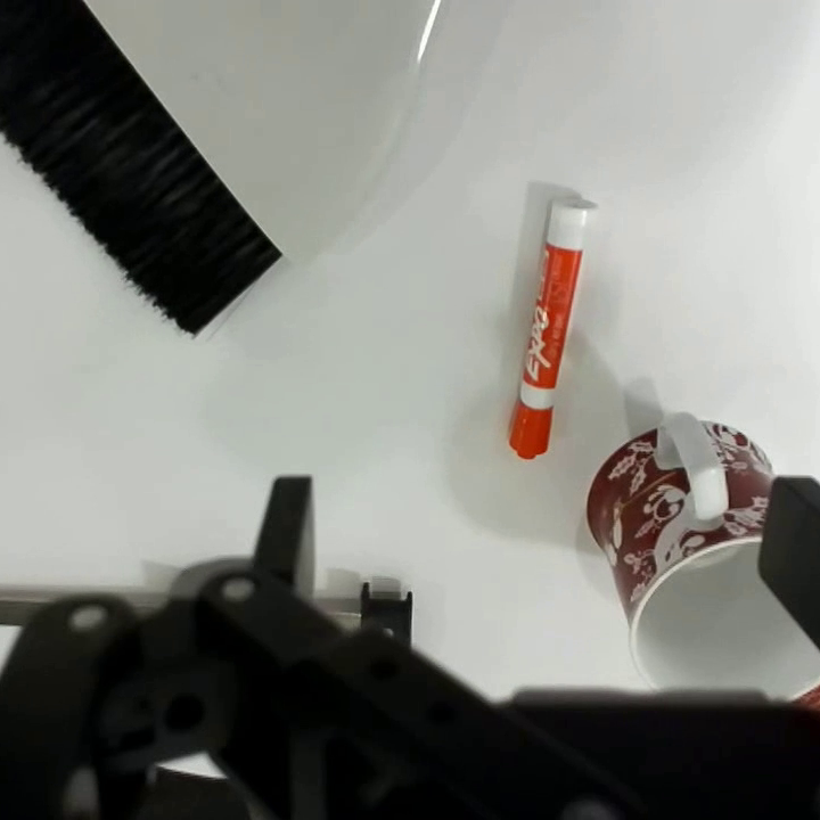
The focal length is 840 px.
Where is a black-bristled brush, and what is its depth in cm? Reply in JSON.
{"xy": [46, 75], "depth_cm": 30.3}
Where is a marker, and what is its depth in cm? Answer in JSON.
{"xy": [572, 212], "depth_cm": 33.5}
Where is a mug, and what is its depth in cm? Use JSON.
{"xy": [739, 628], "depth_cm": 39.3}
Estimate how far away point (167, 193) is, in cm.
32.4
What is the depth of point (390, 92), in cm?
29.7
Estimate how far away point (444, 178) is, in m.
0.341
